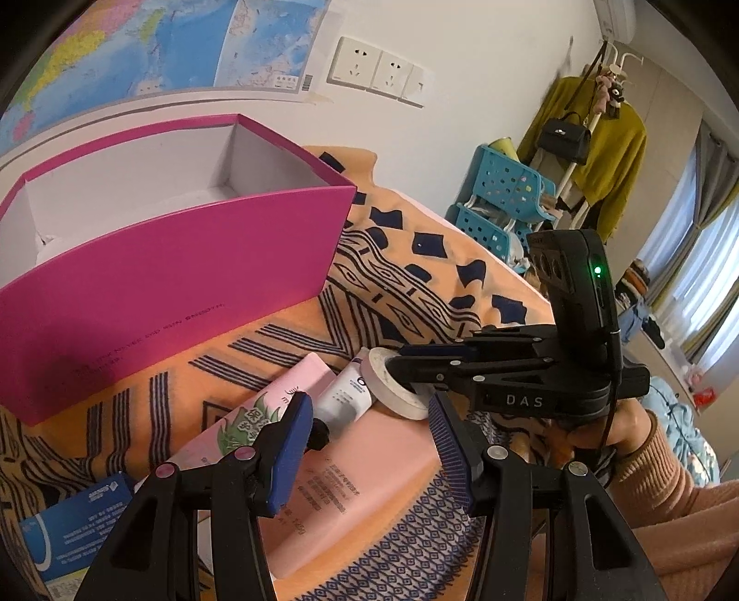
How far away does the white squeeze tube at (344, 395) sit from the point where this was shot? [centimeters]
15 cm
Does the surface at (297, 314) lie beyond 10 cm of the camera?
yes
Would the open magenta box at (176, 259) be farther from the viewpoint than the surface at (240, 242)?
no
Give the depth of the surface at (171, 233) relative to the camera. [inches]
4 in
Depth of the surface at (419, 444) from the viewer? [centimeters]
16 cm
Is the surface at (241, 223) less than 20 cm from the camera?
yes
